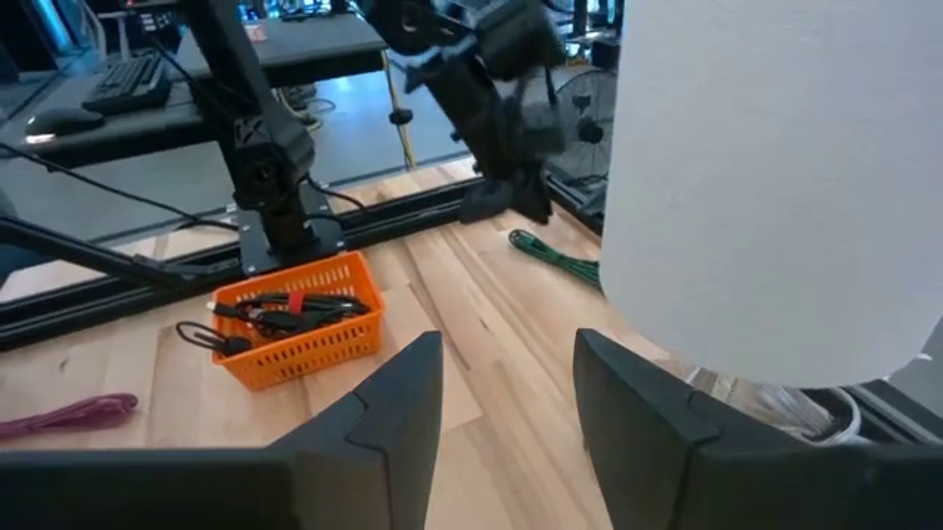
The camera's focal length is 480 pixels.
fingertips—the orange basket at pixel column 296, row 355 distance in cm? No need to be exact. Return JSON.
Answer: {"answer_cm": 37}
